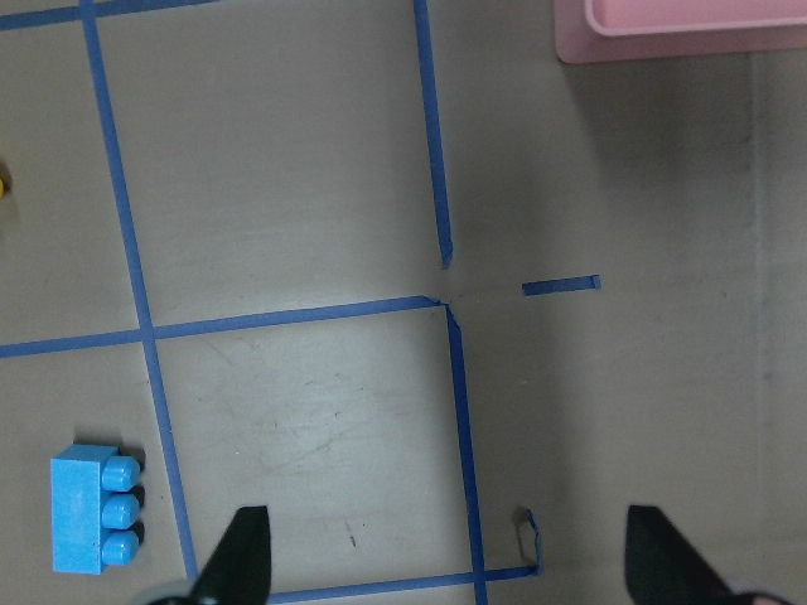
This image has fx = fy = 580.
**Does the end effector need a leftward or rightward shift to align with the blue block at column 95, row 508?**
left

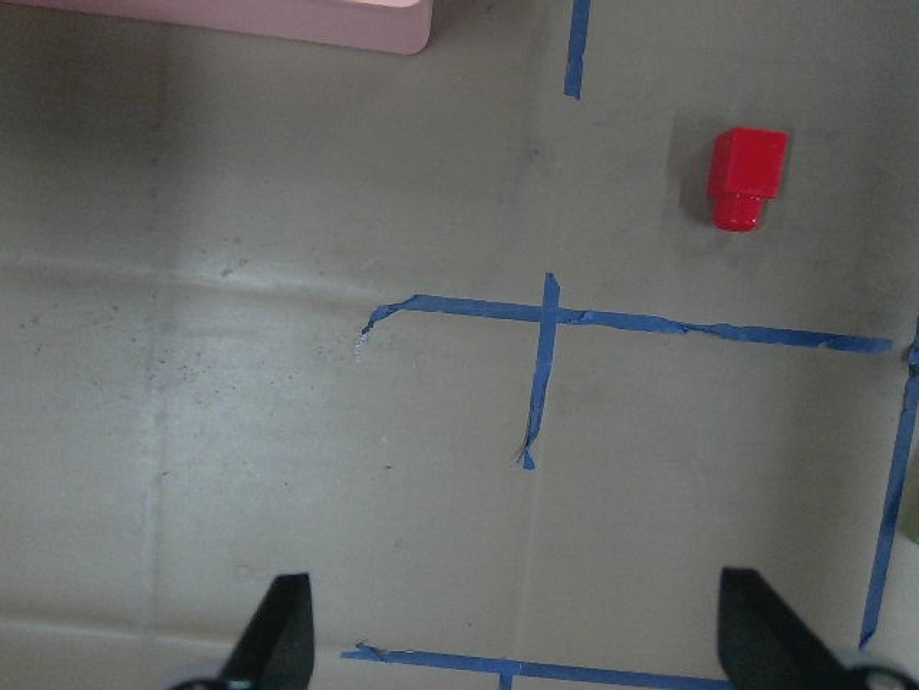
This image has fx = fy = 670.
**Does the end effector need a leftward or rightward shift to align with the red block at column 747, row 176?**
right

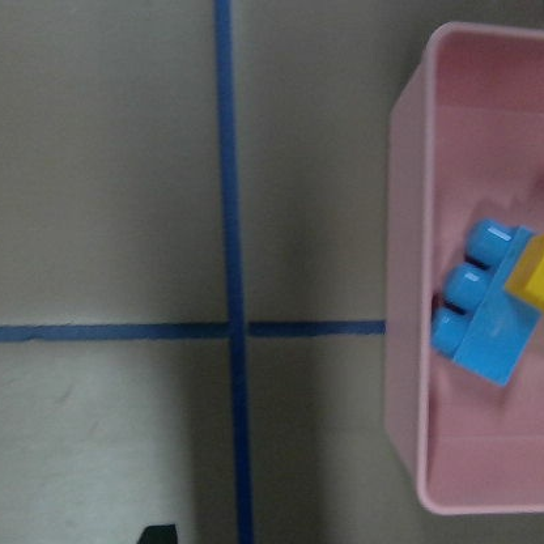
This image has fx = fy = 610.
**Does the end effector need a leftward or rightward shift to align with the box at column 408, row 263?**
right

